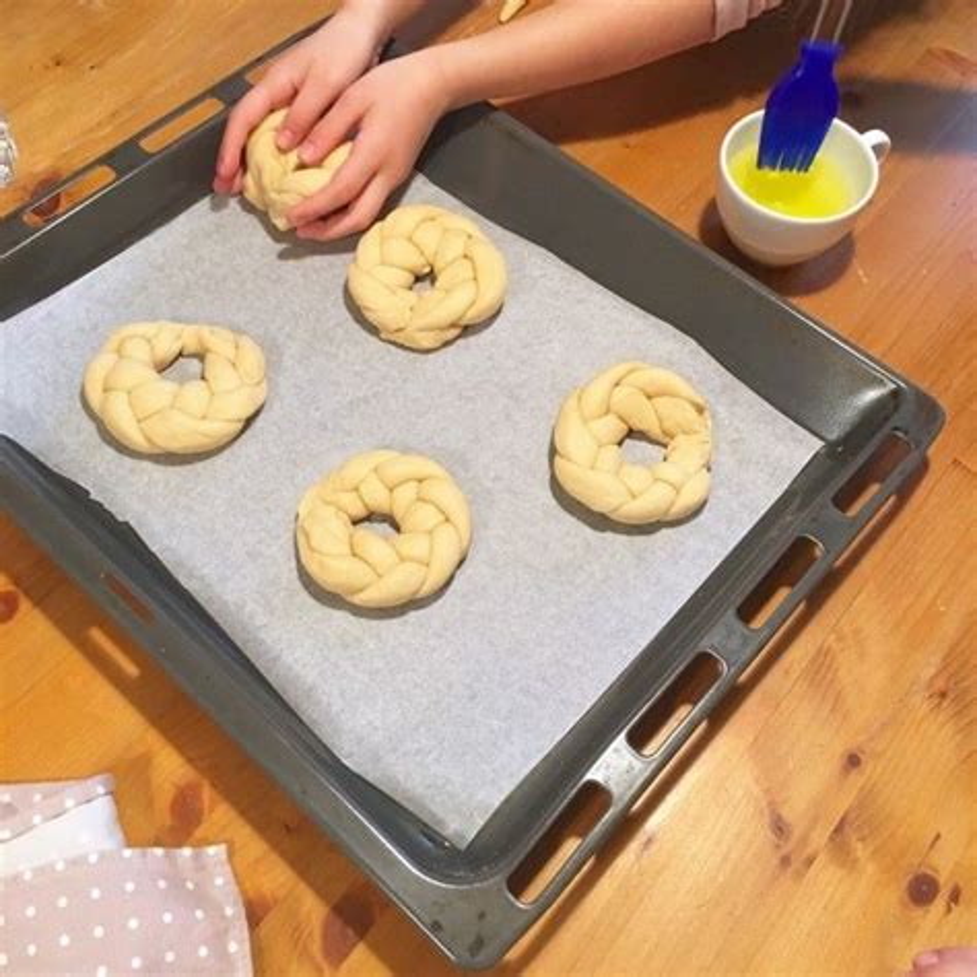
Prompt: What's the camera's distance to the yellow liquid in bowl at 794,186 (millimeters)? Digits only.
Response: 936

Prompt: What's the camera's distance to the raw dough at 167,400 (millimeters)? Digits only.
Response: 857

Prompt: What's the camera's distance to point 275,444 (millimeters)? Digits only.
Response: 883

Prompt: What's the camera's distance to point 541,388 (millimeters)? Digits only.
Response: 905

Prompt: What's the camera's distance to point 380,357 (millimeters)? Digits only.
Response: 912

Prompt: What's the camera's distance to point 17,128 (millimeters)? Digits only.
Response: 986

